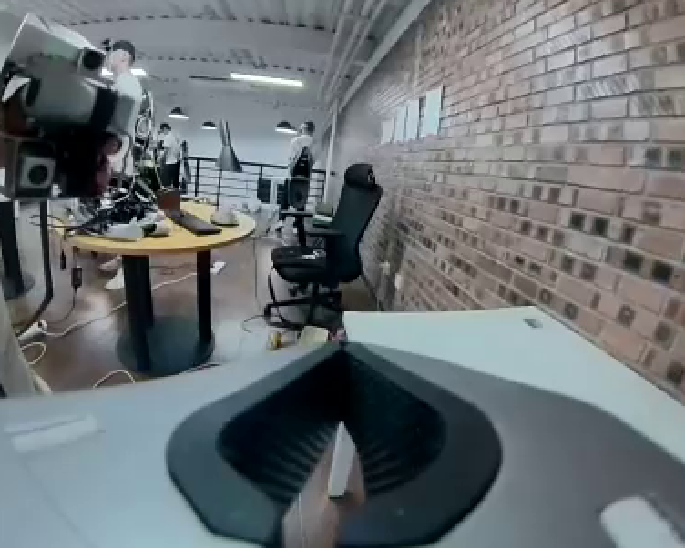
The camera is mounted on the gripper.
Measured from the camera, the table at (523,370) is 473 mm away.
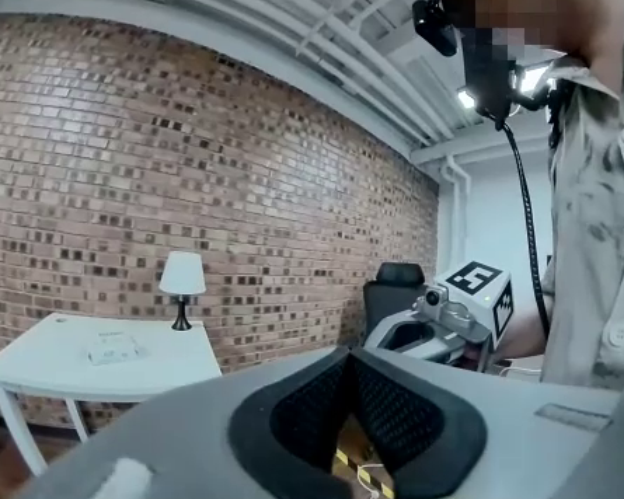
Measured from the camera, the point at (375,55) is 1029 mm away.
